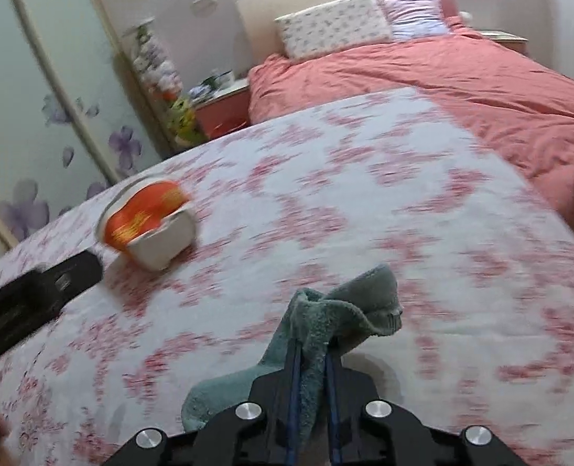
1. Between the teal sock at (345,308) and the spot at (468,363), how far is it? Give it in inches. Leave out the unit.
2.6
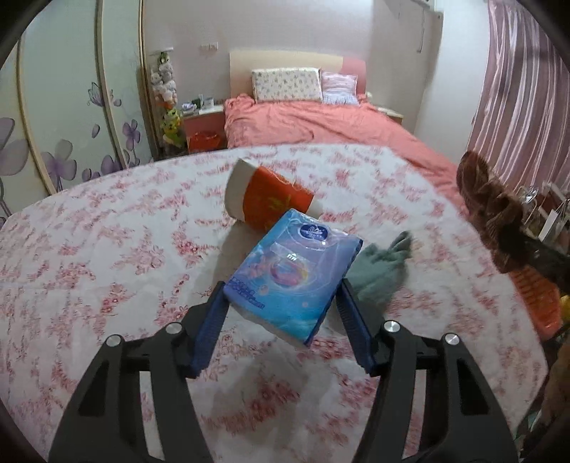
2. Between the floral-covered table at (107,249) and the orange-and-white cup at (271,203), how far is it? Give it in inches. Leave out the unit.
8.3
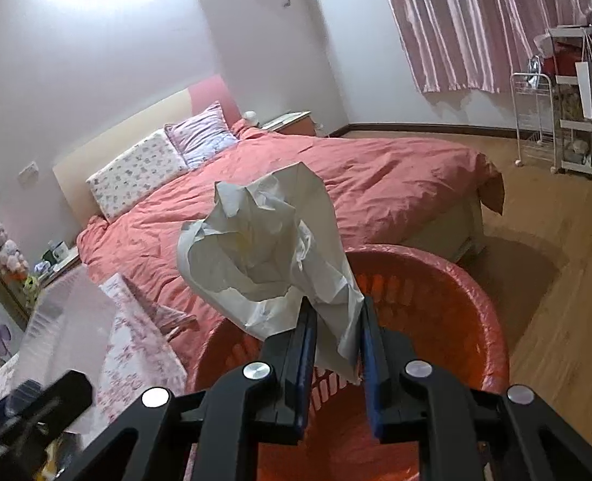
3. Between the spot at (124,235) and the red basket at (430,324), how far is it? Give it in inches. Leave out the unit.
66.3
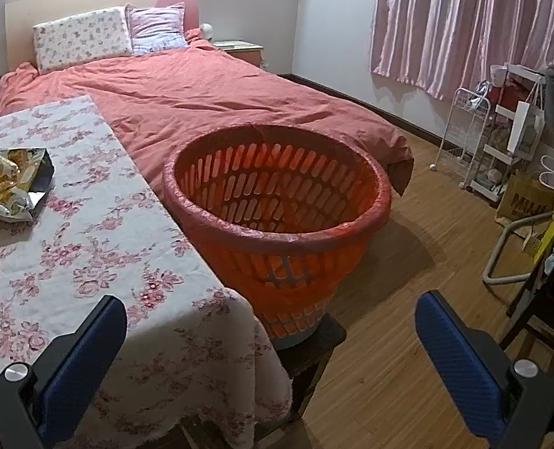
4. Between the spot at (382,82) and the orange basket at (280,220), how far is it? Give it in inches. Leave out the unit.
94.4
